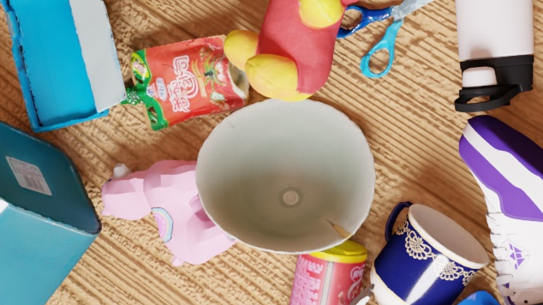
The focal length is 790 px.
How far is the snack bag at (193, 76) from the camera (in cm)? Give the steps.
Endpoints: (122, 102), (239, 70)
Physical span ≈ 12.7 cm
Span in the image = √((239 − 122)² + (102 − 70)²) = 121 px
Depth = focal length × physical span ÷ span in the image = 790 × 12.7 ÷ 121 = 82.9 cm
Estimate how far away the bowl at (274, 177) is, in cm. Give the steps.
Endpoints: (195, 177), (376, 177)
Physical span ≈ 17.6 cm
Span in the image = 376 − 195 = 181 px
Depth = focal length × physical span ÷ span in the image = 790 × 17.6 ÷ 181 = 76.8 cm
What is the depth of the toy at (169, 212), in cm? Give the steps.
Endpoints: (102, 187), (235, 242)
Physical span ≈ 15.1 cm
Span in the image = √((235 − 102)² + (242 − 187)²) = 144 px
Depth = focal length × physical span ÷ span in the image = 790 × 15.1 ÷ 144 = 82.8 cm
